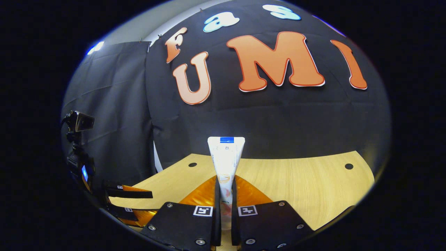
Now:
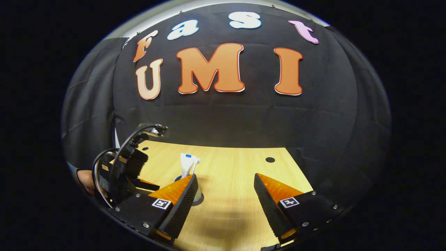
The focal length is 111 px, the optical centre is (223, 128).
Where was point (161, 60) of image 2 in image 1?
[205, 53]
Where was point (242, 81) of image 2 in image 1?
[320, 72]
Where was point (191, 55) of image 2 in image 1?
[247, 43]
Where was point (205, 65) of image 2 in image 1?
[271, 54]
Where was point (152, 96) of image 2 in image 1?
[201, 98]
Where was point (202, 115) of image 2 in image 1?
[276, 120]
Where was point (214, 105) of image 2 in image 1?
[291, 104]
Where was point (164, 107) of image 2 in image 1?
[219, 112]
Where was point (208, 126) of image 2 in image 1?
[284, 134]
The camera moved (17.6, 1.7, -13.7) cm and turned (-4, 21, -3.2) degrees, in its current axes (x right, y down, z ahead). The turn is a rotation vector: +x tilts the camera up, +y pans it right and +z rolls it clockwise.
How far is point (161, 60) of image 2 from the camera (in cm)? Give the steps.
In image 1: (205, 53)
Lens distortion: too large to triangulate
Depth ≈ 49.5 cm
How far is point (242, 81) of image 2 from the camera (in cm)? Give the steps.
In image 1: (320, 72)
Lens distortion: too large to triangulate
Depth ≈ 49.3 cm
